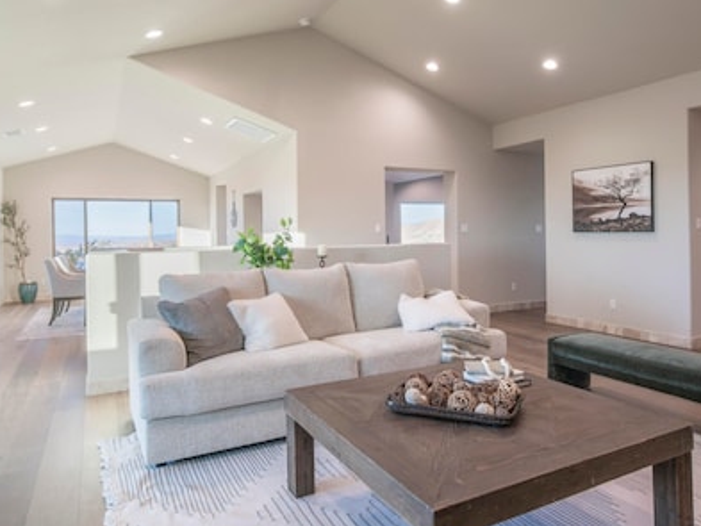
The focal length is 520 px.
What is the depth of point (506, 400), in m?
1.972
